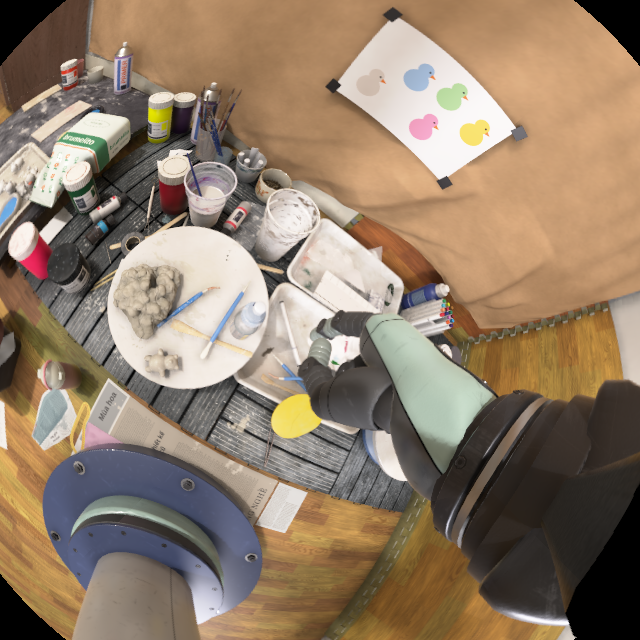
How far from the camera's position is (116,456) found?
0.272 m

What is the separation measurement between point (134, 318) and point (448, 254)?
0.684 metres

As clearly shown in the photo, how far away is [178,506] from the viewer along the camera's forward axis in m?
0.298

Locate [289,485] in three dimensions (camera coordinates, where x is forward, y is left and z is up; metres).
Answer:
(0.449, 0.066, -0.359)

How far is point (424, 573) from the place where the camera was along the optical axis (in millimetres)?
356

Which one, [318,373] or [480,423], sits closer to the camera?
[480,423]

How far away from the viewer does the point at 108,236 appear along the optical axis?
0.359 metres

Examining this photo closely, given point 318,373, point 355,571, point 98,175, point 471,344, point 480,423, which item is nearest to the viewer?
point 480,423

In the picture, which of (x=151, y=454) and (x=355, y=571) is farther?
(x=355, y=571)

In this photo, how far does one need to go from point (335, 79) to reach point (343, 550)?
1.113 m

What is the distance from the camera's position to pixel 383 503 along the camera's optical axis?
52.1 cm

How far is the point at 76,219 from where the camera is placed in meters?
0.319

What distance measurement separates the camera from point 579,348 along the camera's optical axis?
399 mm

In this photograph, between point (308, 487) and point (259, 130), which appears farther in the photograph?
point (259, 130)

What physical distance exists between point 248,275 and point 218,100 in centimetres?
44.7

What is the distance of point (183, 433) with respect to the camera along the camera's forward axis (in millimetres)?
381

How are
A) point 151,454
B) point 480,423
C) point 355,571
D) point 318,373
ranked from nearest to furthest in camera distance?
point 480,423, point 318,373, point 151,454, point 355,571

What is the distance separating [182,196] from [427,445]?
541 millimetres

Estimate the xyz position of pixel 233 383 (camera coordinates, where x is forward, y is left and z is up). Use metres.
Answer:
(0.435, 0.163, -0.120)

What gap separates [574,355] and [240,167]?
39.36 inches

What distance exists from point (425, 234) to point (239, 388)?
0.556 m

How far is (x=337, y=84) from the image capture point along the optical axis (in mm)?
330

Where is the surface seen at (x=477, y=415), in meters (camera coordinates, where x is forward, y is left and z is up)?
(0.061, -0.048, -0.029)
